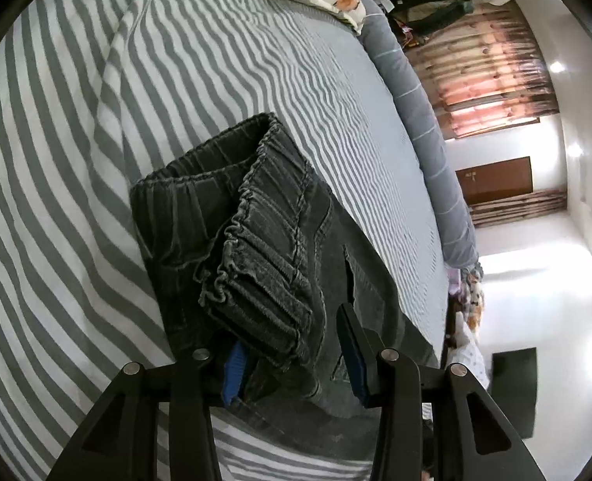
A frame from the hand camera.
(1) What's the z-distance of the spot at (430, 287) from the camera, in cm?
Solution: 71.4 cm
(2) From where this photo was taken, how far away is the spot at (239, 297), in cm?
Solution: 9.1 cm
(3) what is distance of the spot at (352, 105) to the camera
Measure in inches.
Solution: 14.9 in
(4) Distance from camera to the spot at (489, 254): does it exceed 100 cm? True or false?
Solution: true
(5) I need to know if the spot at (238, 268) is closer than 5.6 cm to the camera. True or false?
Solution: false
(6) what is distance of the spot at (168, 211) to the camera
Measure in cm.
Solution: 11.6 cm
